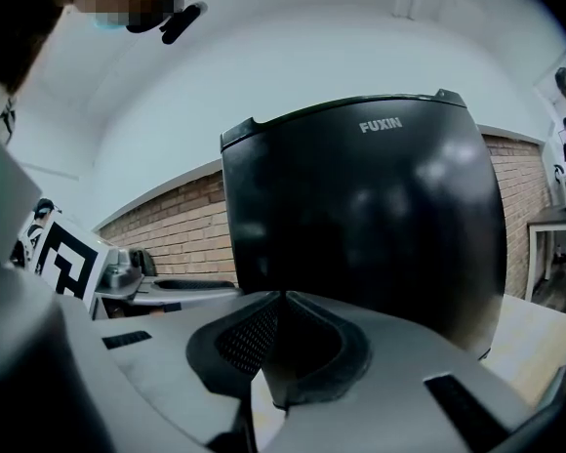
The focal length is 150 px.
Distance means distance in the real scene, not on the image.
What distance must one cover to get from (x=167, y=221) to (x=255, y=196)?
0.940 meters

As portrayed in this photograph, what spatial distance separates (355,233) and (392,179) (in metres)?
0.071

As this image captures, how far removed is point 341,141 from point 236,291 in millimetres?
190

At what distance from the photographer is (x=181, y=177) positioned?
0.637 meters

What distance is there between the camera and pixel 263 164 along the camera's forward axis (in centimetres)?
16.6

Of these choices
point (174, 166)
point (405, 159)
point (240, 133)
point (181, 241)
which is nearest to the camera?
point (405, 159)

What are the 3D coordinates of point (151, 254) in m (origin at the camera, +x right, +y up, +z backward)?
(-0.915, -0.204, -0.830)

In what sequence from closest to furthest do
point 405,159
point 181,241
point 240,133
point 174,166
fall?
point 405,159 → point 240,133 → point 174,166 → point 181,241

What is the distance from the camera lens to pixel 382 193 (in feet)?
0.439

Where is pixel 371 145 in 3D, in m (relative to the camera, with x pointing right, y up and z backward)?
(0.096, 0.086, -0.134)

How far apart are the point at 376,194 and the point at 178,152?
0.888 m

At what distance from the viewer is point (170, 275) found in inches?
30.80

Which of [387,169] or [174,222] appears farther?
[174,222]

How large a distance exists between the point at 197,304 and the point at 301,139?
19.2 centimetres

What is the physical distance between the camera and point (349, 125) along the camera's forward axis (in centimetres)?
13.8

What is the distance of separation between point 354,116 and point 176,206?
0.981m

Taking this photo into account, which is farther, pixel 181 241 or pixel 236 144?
pixel 181 241

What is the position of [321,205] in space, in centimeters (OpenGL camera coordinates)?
(4.0, 2.2, -15.0)

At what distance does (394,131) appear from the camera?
12.5 centimetres

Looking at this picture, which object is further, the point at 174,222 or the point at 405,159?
the point at 174,222

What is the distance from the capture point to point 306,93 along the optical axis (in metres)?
0.500

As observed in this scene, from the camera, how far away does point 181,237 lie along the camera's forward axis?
0.765 meters

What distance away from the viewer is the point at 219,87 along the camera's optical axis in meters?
0.597
